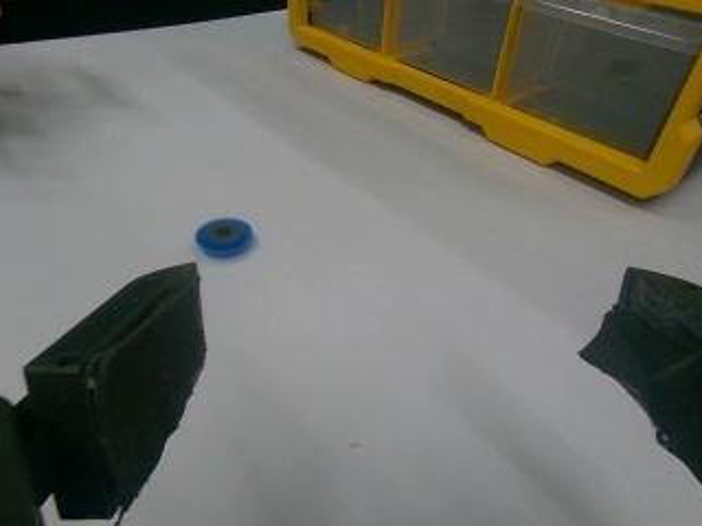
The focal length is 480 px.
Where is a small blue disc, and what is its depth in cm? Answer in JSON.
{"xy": [227, 235], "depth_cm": 24.6}
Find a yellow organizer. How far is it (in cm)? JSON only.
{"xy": [582, 77], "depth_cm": 30.1}
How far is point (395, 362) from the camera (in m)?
0.197
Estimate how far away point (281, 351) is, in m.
0.199
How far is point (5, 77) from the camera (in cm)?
41.1
